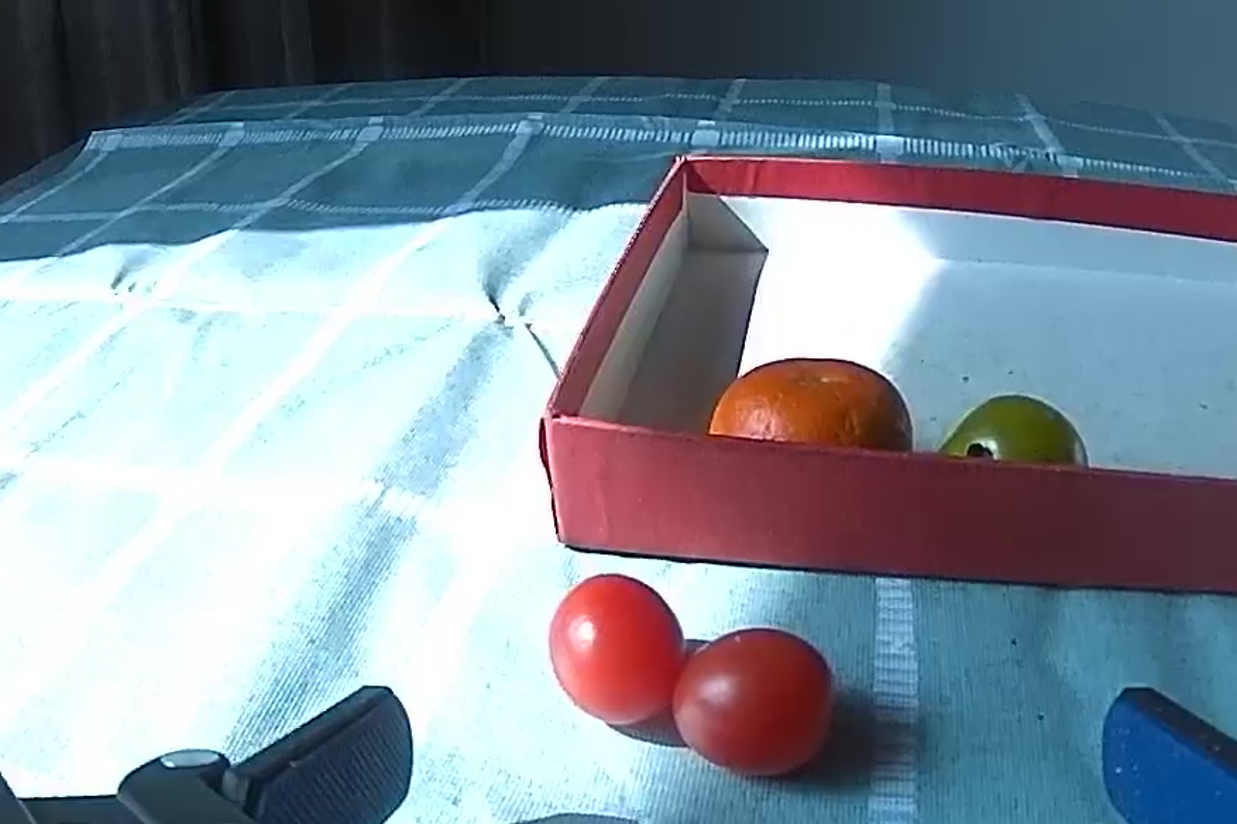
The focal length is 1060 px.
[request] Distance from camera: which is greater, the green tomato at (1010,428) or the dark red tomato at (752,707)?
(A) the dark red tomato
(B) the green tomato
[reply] B
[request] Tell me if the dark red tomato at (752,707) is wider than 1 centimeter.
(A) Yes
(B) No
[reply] A
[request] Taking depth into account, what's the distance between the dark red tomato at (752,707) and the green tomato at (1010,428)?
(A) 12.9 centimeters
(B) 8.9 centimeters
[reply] B
